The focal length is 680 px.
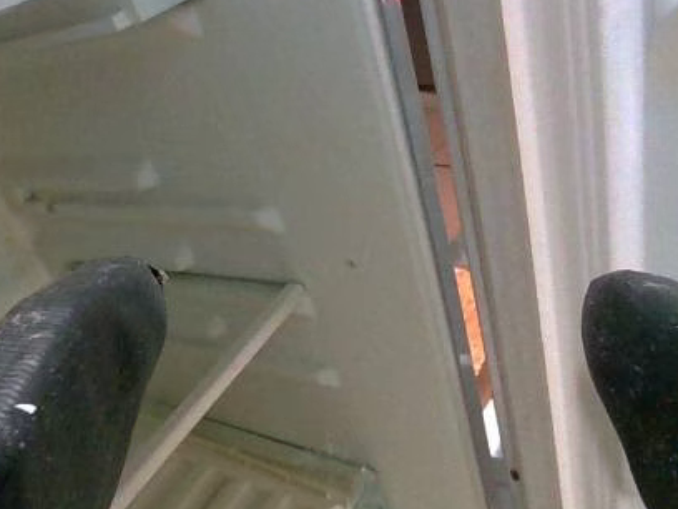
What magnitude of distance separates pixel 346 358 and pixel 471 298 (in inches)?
4.36

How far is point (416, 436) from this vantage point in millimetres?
473

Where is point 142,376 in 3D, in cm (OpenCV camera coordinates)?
(-2.7, 1.7, 9.3)

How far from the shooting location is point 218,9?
1.066ft

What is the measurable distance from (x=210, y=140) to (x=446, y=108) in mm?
143

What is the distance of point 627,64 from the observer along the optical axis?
19.4 centimetres

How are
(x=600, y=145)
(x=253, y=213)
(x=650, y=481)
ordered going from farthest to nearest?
(x=253, y=213) → (x=600, y=145) → (x=650, y=481)

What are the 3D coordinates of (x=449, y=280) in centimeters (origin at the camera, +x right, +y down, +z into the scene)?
(6.2, 1.4, 38.1)

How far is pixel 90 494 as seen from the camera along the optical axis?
7.5 cm

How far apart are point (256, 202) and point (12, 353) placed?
0.334 metres

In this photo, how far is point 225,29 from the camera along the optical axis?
13.01 inches

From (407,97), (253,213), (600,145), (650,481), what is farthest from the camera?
(253,213)

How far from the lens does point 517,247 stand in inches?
12.72

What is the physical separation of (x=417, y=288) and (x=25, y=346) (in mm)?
328

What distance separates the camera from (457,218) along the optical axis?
349 mm

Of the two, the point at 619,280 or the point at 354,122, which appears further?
the point at 354,122

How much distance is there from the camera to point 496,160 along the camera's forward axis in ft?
0.994

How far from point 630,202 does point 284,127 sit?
0.190 meters

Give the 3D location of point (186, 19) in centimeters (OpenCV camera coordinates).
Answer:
(-7.6, -11.8, 33.7)

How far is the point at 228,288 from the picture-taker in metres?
0.458

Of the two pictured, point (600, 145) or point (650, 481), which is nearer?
point (650, 481)

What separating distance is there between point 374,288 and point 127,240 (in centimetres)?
19.1

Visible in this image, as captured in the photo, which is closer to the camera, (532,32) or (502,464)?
(532,32)
